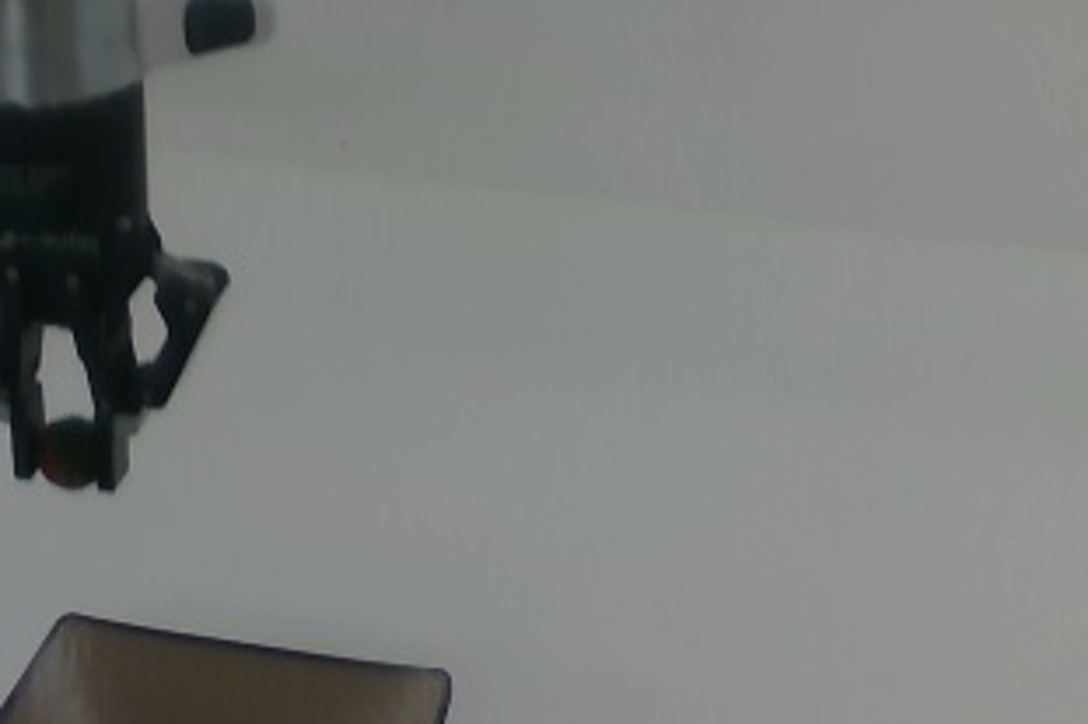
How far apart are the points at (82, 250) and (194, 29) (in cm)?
9.8
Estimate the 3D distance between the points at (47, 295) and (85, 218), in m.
0.053
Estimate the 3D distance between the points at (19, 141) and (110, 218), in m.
0.048
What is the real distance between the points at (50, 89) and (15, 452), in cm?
18.0
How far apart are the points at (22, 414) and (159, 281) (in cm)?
8.8
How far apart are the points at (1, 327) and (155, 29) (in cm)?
14.2
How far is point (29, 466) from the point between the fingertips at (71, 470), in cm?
1.8
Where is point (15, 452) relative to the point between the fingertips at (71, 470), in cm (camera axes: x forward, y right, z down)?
-1.0, -2.2, -0.8
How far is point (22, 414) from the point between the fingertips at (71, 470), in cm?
3.6
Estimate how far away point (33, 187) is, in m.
0.787
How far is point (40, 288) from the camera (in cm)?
83.5
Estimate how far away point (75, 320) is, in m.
0.831
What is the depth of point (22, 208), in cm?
79.1
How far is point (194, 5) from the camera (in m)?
0.789
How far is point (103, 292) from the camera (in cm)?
82.9
